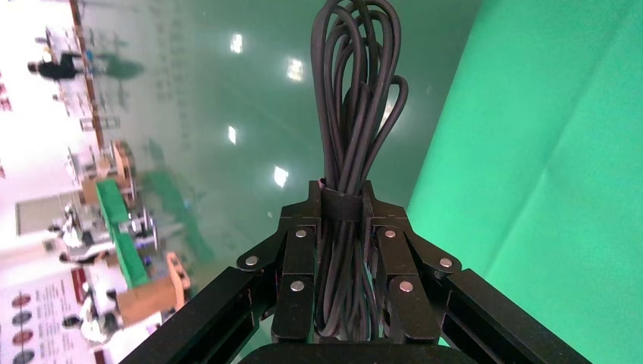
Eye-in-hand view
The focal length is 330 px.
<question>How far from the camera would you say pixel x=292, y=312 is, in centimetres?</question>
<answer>8.6 cm.</answer>
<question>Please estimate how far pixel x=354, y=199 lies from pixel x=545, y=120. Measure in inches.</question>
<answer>They're about 9.1 in apart.</answer>
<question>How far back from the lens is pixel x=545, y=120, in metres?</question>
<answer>Approximately 0.282 m.</answer>
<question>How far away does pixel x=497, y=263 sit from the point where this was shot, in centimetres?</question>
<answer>Close to 34.8 cm.</answer>
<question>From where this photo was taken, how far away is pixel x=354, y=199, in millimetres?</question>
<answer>148 mm from the camera.</answer>
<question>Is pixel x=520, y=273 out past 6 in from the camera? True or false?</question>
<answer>True.</answer>
